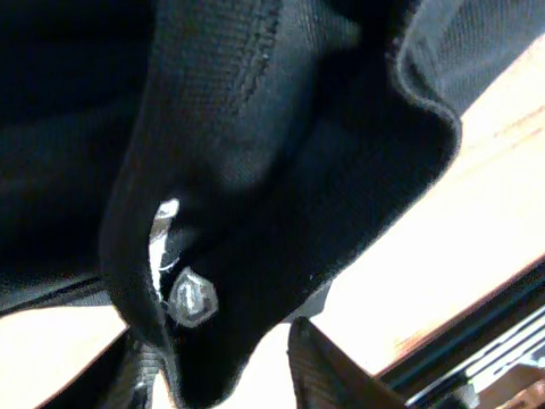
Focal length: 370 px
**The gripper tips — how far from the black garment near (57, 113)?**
7.0 centimeters.

